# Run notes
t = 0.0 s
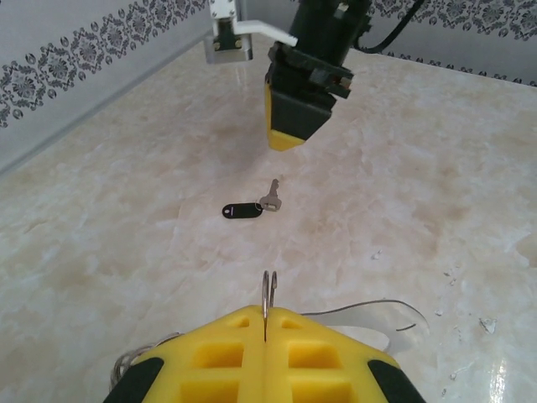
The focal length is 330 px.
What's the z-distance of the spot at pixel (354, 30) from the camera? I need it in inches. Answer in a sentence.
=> The picture puts the spot at pixel (354, 30) at a depth of 11 inches.
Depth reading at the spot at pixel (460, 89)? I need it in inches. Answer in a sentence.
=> From where the picture was taken, the spot at pixel (460, 89) is about 21 inches away.
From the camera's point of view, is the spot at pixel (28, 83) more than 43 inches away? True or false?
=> false
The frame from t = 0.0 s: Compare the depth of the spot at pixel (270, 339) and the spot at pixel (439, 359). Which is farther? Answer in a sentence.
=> Of the spot at pixel (270, 339) and the spot at pixel (439, 359), the more distant from the viewpoint is the spot at pixel (439, 359).
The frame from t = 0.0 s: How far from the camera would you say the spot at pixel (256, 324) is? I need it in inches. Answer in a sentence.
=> The camera is separated from the spot at pixel (256, 324) by 3 inches.
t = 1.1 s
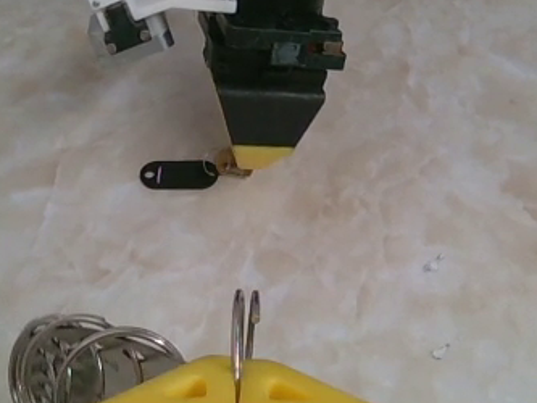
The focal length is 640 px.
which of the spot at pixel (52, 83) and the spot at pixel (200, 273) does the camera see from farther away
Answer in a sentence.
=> Of the spot at pixel (52, 83) and the spot at pixel (200, 273), the one sitting further away is the spot at pixel (52, 83).
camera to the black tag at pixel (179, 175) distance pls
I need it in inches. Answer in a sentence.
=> The black tag at pixel (179, 175) is at a depth of 15 inches.
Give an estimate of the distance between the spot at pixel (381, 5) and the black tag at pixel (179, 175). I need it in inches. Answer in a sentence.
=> Measured point to point, the spot at pixel (381, 5) and the black tag at pixel (179, 175) are 9 inches apart.
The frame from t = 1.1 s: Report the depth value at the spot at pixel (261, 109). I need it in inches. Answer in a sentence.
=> Relative to the camera, the spot at pixel (261, 109) sits at a depth of 13 inches.
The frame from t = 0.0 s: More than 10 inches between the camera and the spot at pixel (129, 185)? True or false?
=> true
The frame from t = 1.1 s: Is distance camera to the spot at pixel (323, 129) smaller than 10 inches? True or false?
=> false
